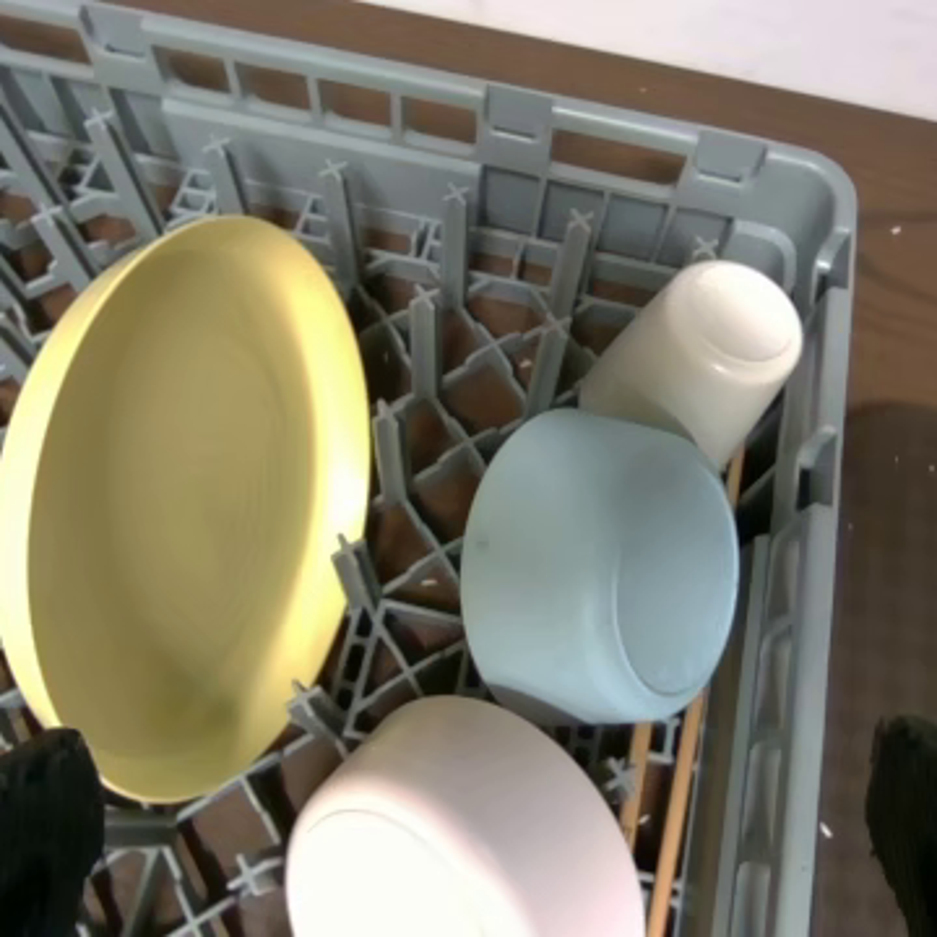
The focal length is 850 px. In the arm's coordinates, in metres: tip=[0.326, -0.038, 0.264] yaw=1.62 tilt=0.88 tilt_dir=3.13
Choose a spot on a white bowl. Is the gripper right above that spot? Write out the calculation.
White bowl: at (467, 834)
Where the gripper would land: (428, 814)
Error right in the image ≈ 0.011 m
Error up in the image ≈ -0.005 m
Image right, in the arm's axes = (cos(yaw), sin(yaw)) = (cos(1.62), sin(1.62)) = (-0.049, 0.999)
Image up, in the arm's axes = (-sin(yaw), cos(yaw)) = (-0.999, -0.049)
Move = error right * image right + error up * image up = 0.011 * (-0.049, 0.999) + (-0.005) * (-0.999, -0.049) = (0.004, 0.011) m
New position = tip + move = (0.326, -0.038) + (0.004, 0.011) = (0.330, -0.027) m
Distance to move = sqrt(0.004^2 + 0.011^2) = 0.012 m
Lined up (within 0.02 m)? 0.012 < 0.02, so yes
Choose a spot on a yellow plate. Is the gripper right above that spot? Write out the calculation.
Yellow plate: at (180, 495)
Where the gripper would land: (428, 814)
Error right in the image ≈ -0.084 m
Error up in the image ≈ 0.097 m
Image right, in the arm's axes = (cos(yaw), sin(yaw)) = (cos(1.62), sin(1.62)) = (-0.049, 0.999)
Image up, in the arm's axes = (-sin(yaw), cos(yaw)) = (-0.999, -0.049)
Move = error right * image right + error up * image up = -0.084 * (-0.049, 0.999) + 0.097 * (-0.999, -0.049) = (-0.093, -0.089) m
New position = tip + move = (0.326, -0.038) + (-0.093, -0.089) = (0.233, -0.127) m
Distance to move = sqrt((-0.093)^2 + (-0.089)^2) = 0.129 m
Lined up (within 0.02 m)? 0.129 >= 0.02, so no
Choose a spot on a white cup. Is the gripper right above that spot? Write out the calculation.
White cup: at (709, 352)
Where the gripper would land: (428, 814)
Error right in the image ≈ 0.101 m
Error up in the image ≈ 0.162 m
Image right, in the arm's axes = (cos(yaw), sin(yaw)) = (cos(1.62), sin(1.62)) = (-0.049, 0.999)
Image up, in the arm's axes = (-sin(yaw), cos(yaw)) = (-0.999, -0.049)
Move = error right * image right + error up * image up = 0.101 * (-0.049, 0.999) + 0.162 * (-0.999, -0.049) = (-0.167, 0.093) m
New position = tip + move = (0.326, -0.038) + (-0.167, 0.093) = (0.159, 0.055) m
Distance to move = sqrt((-0.167)^2 + 0.093^2) = 0.191 m
Lined up (within 0.02 m)? 0.191 >= 0.02, so no
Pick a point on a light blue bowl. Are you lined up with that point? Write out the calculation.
Light blue bowl: at (605, 563)
Where the gripper would land: (428, 814)
Error right in the image ≈ 0.053 m
Error up in the image ≈ 0.072 m
Image right, in the arm's axes = (cos(yaw), sin(yaw)) = (cos(1.62), sin(1.62)) = (-0.049, 0.999)
Image up, in the arm's axes = (-sin(yaw), cos(yaw)) = (-0.999, -0.049)
Move = error right * image right + error up * image up = 0.053 * (-0.049, 0.999) + 0.072 * (-0.999, -0.049) = (-0.075, 0.049) m
New position = tip + move = (0.326, -0.038) + (-0.075, 0.049) = (0.251, 0.011) m
Distance to move = sqrt((-0.075)^2 + 0.049^2) = 0.090 m
Lined up (within 0.02 m)? 0.090 >= 0.02, so no
